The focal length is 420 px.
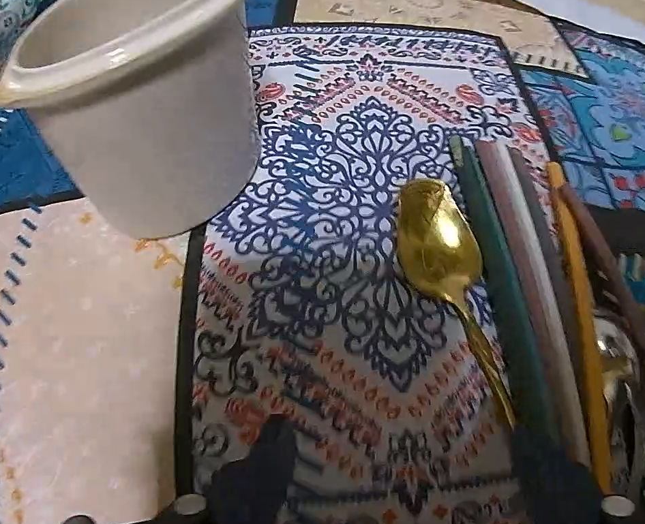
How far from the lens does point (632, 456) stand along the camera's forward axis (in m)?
0.119

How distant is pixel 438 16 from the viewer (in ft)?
0.864

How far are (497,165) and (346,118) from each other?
7.8 centimetres

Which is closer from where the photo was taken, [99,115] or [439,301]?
[99,115]

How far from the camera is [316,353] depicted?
148mm

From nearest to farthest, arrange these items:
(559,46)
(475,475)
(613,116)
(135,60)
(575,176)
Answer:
(135,60) → (475,475) → (575,176) → (613,116) → (559,46)

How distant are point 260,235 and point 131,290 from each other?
6.0 cm

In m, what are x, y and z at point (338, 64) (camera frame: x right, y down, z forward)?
(0.005, -0.117, 0.230)

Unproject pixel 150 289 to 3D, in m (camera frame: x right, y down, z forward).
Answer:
(-0.071, 0.009, 0.163)

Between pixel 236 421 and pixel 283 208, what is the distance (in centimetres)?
8.8

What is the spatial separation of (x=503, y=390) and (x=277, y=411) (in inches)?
3.22

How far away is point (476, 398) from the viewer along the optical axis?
5.37 inches

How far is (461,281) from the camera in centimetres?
15.1

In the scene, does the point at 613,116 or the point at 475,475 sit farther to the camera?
the point at 613,116

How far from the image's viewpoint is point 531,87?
224mm

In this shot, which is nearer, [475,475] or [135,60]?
[135,60]

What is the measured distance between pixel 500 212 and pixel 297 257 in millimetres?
90

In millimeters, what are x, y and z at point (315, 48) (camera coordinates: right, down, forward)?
(-10, -134, 239)

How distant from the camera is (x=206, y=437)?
13.4cm

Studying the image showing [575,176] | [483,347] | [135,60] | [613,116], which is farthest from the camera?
[613,116]

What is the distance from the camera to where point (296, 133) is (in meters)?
0.200

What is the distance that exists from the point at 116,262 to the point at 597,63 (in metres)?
0.344

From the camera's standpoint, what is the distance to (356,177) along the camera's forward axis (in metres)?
0.186
